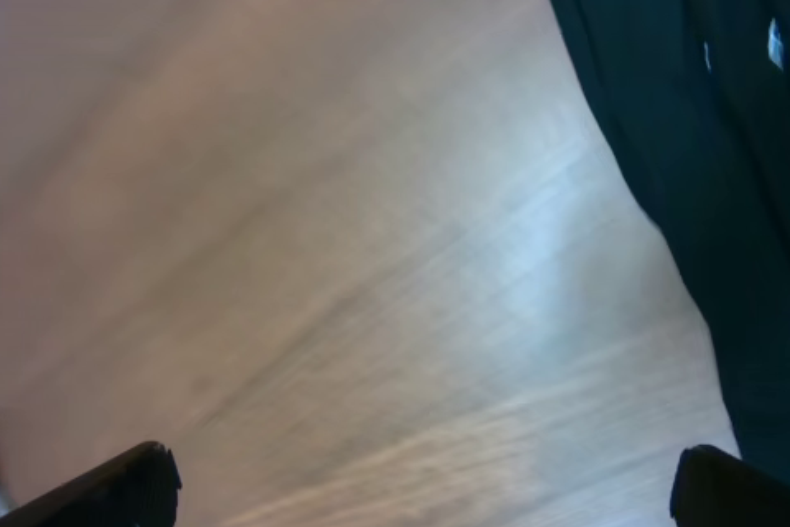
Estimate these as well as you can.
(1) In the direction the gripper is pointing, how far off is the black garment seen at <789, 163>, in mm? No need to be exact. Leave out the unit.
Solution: 202
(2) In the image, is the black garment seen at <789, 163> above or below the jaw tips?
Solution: above
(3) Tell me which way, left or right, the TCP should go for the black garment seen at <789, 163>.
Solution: right
